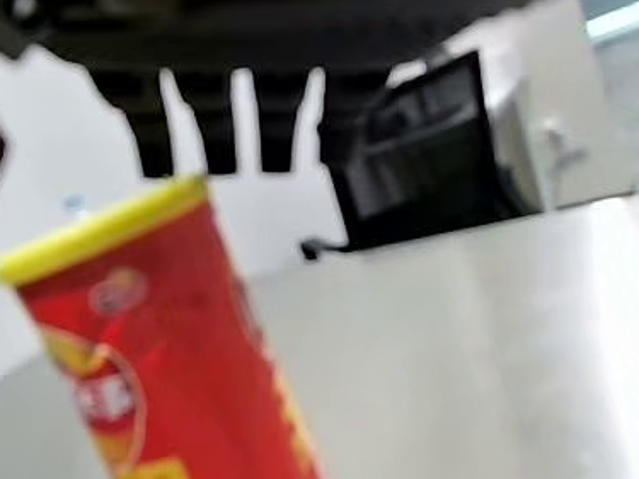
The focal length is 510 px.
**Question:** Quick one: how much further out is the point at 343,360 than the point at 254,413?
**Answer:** 24.6 centimeters

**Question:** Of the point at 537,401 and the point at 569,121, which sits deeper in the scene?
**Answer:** The point at 569,121

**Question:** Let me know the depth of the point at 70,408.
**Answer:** 57.6 centimeters

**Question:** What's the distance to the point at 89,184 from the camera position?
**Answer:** 91.1 centimeters

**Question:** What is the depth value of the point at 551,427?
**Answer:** 27.5 centimeters

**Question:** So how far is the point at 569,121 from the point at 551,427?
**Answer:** 177.6 centimeters

